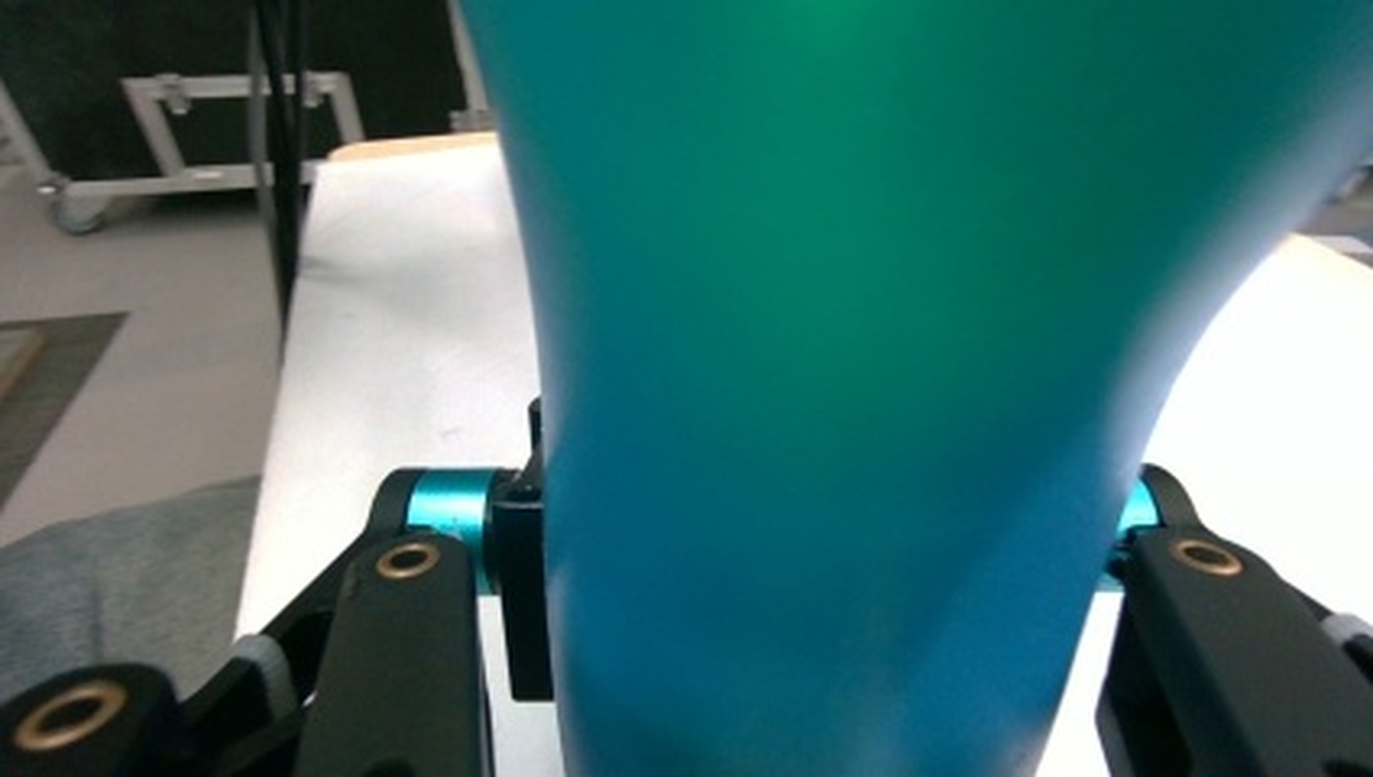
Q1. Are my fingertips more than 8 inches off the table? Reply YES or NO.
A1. NO.

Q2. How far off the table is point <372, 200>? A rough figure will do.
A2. ~0 inches.

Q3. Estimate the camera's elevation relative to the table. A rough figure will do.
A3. ~7 inches.

